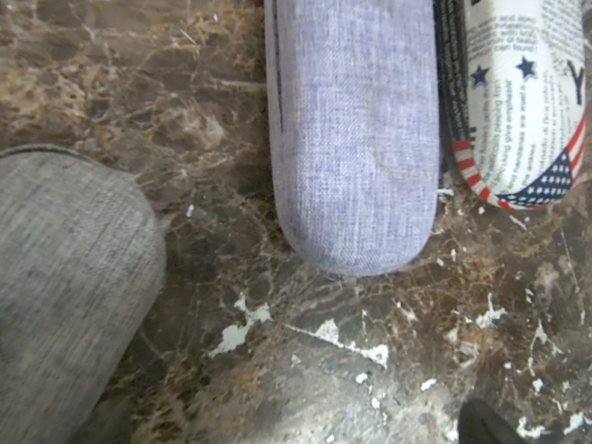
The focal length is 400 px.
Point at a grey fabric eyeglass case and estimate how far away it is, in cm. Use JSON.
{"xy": [354, 131], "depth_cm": 12.3}
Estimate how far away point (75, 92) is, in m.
0.137
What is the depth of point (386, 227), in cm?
12.8
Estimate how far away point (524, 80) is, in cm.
14.9
